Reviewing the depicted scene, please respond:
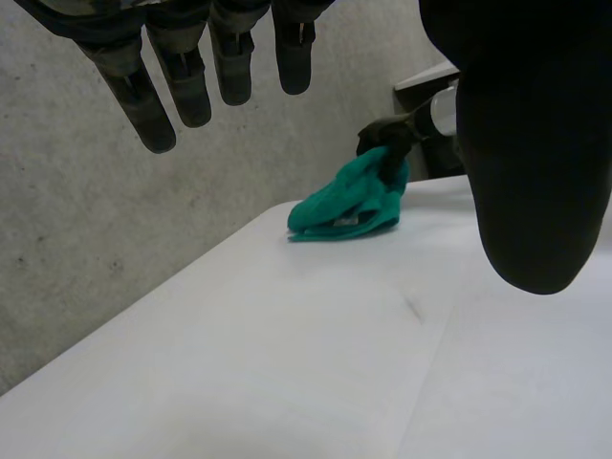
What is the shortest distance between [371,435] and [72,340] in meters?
0.526

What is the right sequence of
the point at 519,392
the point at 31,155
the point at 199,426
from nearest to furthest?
the point at 519,392
the point at 199,426
the point at 31,155

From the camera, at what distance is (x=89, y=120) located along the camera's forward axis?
0.626 meters

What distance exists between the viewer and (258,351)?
0.402m

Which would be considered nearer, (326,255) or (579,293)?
(579,293)

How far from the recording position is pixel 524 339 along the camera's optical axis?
0.303 meters

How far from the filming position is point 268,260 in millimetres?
631

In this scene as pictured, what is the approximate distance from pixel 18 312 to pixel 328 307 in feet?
1.477

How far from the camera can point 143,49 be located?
71.0 cm

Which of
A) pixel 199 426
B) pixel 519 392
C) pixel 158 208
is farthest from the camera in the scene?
pixel 158 208

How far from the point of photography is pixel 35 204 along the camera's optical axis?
0.558 m

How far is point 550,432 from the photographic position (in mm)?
228

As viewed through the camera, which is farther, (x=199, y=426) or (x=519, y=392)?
(x=199, y=426)

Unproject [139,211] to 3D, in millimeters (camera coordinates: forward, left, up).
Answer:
(688, 309, 39)

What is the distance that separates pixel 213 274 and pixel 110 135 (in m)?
0.304

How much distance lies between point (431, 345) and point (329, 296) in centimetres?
15.3

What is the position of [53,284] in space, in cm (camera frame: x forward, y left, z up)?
(57.1, 38.9, -8.0)

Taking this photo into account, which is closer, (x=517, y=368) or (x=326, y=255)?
(x=517, y=368)

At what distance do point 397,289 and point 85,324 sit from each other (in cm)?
50.3

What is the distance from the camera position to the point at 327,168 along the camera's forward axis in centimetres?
119.9

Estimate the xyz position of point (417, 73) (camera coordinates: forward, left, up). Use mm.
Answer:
(1919, -567, 821)

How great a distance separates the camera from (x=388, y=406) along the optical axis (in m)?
0.284

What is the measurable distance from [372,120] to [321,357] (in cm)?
127.0
